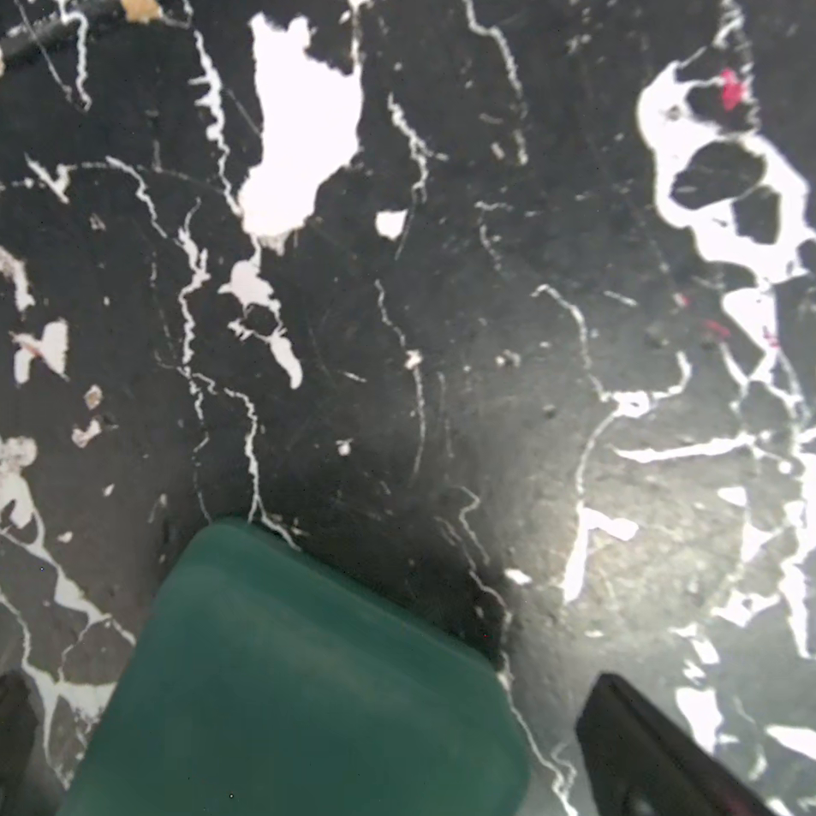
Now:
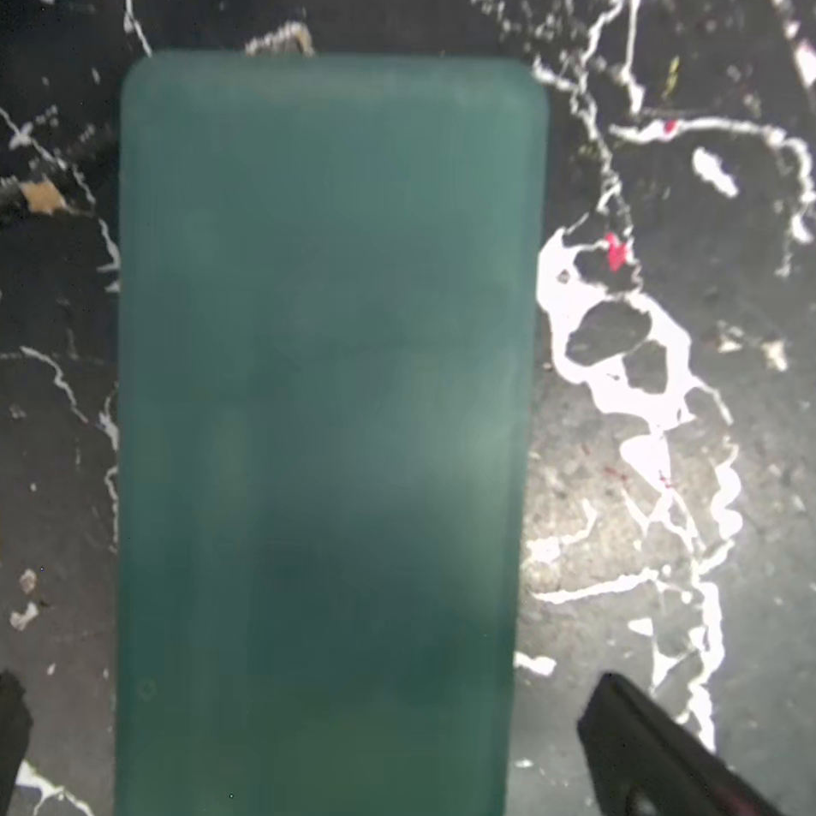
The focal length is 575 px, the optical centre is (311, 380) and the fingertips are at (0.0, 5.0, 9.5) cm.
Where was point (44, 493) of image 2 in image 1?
[116, 308]
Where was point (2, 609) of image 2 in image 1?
[64, 424]
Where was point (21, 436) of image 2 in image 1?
[99, 247]
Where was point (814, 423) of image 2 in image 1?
out of view
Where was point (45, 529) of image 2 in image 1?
[115, 345]
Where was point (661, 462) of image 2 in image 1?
[766, 318]
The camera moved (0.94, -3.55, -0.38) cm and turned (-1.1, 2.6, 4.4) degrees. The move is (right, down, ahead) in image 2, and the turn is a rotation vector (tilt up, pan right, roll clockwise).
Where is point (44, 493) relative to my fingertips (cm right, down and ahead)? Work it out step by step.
Match in image 1: (116, 308)
Lens distortion: small
Without the rotation = (116, 308) rotated by (1.1, -2.6, -4.4) degrees = (80, 312)
Disparity in y = 312 - 493 = -181 px
Pixels from centre = 312 - 380 = -68 px
Depth = (focal length * move down - pixels from centre * move ahead) / disparity = (575 * (-3.55) - (-68) * (-0.38)) / (-181) = (-2041.25 - 25.84) / (-181) = -2067.09 / (-181) = 11.4 cm
Right of the camera = (x - centre x) * depth / focal length = (44 - 311) * 11.4 / 575 = -5.3 cm
Down from the camera = (y - centre y) * depth / focal length = (493 - 380) * 11.4 / 575 = 2.2 cm
From the fingertips = (right, down, depth) - fingertips = (-5.3, 2.2, 11.4) - (0.0, 5.0, 9.5) = (-5.3, -2.8, 1.9) cm
Between the fingers? no
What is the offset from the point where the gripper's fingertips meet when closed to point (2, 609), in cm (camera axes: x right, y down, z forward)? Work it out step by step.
Match in image 1: (64, 424)
Lens distortion: small
Without the rotation = (64, 424) rotated by (1.1, -2.6, -4.4) degrees = (37, 434)
Disparity in y = 434 - 609 = -175 px
Pixels from centre = 434 - 380 = 54 px
Depth = (focal length * move down - pixels from centre * move ahead) / disparity = (575 * (-3.55) - 54 * (-0.38)) / (-175) = (-2041.25 - (-20.52)) / (-175) = -2020.73 / (-175) = 11.5 cm
Right of the camera: about -6.2 cm
Down from the camera: about 4.3 cm
From the fingertips = (right, down, depth) - fingertips = (-6.2, 4.3, 11.5) - (0.0, 5.0, 9.5) = (-6.2, -0.7, 2.0) cm
Between the fingers? no
